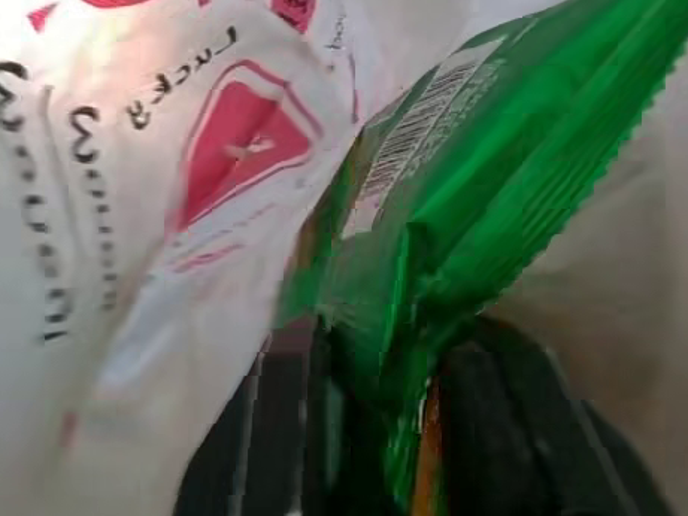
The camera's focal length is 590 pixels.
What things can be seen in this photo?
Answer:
A green packet, a white printed plastic bag and dark gripper fingers.
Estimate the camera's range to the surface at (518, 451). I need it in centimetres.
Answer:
~6.3cm.
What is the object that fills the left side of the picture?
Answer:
It is a white plastic bag with red and black printing.
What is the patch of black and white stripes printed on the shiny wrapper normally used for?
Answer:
It is a barcode, normally scanned to identify a product.
